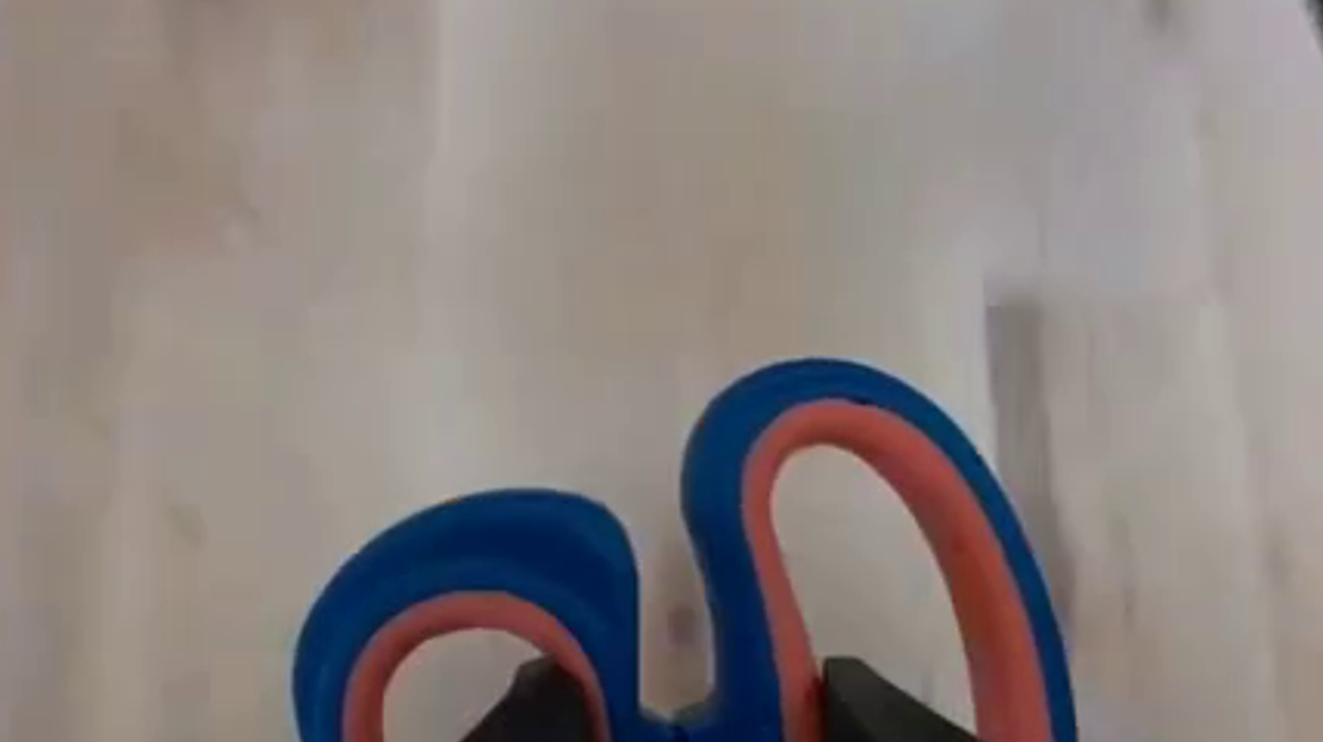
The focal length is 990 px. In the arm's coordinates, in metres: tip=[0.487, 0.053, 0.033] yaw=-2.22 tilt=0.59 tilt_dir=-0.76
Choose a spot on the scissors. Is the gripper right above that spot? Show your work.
Scissors: pixel (505, 561)
Going straight down, the gripper lands at: (693, 686)
Offset right in the picture ≈ -0.020 m
Offset up in the picture ≈ 0.012 m
Picture right, in the arm's axes = (cos(yaw), sin(yaw)) = (cos(-2.22), sin(-2.22)) = (-0.605, -0.797)
Picture up, in the arm's axes = (-sin(yaw), cos(yaw)) = (0.797, -0.605)
Move = offset right × picture right + offset up × picture up = -0.020 × (-0.605, -0.797) + 0.012 × (0.797, -0.605) = (0.022, 0.009) m
Goal = tip + move = (0.487, 0.053) + (0.022, 0.009) = (0.509, 0.062) m
Length of the move = √(0.022² + 0.009²) = 0.024 m
Lined up (within 0.02 m)? 0.024 ≥ 0.02, so no
